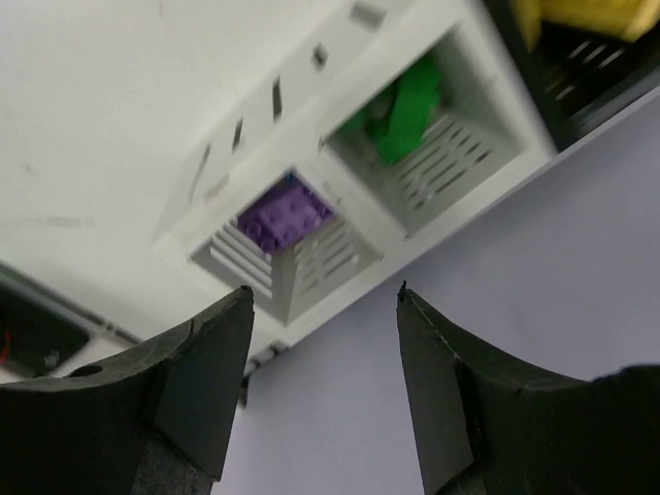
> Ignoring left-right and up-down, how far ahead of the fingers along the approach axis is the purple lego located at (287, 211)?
about 4in
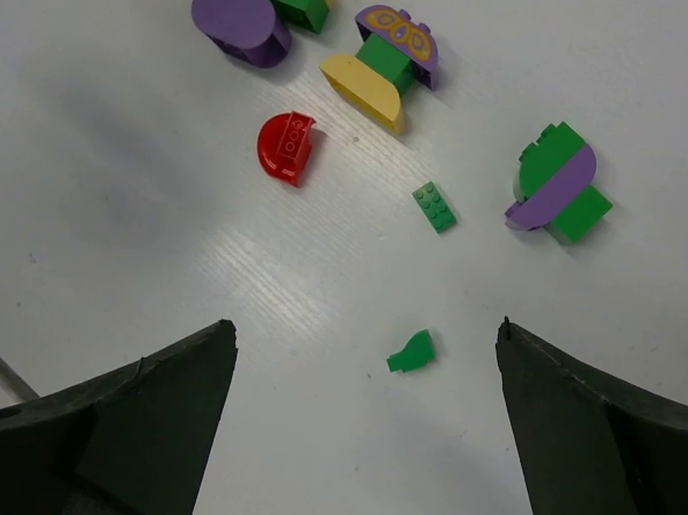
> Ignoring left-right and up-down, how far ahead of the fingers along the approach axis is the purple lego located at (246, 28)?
about 9in
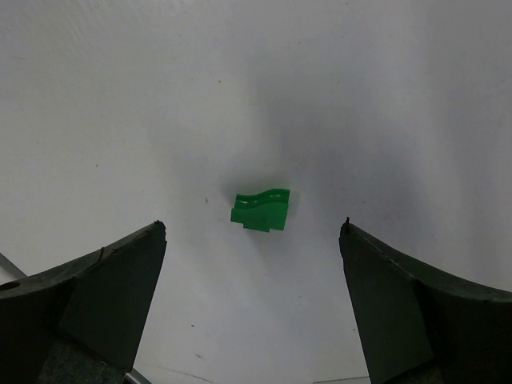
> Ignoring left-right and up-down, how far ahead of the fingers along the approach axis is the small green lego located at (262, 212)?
about 1in
